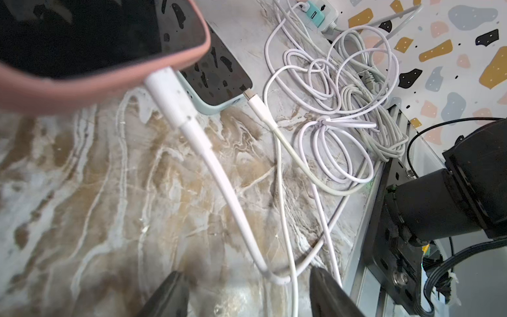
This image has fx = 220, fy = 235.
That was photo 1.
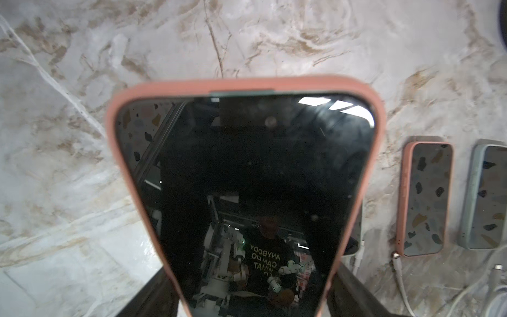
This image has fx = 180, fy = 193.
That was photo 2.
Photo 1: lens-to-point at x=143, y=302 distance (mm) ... 105
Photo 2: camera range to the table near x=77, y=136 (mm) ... 173
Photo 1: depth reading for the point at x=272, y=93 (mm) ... 243
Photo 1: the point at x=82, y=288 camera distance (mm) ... 95
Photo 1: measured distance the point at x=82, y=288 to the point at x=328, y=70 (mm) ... 380
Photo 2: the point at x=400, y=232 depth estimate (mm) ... 248
